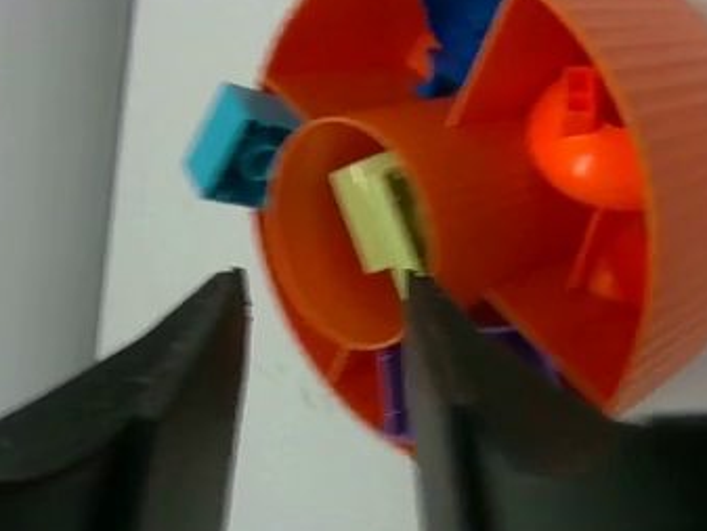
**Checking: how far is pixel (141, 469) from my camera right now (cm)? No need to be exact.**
8 centimetres

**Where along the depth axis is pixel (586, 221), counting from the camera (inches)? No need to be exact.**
9 inches

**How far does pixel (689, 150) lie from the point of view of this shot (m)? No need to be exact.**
0.19 metres

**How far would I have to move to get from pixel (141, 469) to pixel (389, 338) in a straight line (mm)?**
139 millimetres

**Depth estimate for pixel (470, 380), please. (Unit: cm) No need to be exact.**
9 centimetres

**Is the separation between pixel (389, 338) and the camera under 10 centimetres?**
no

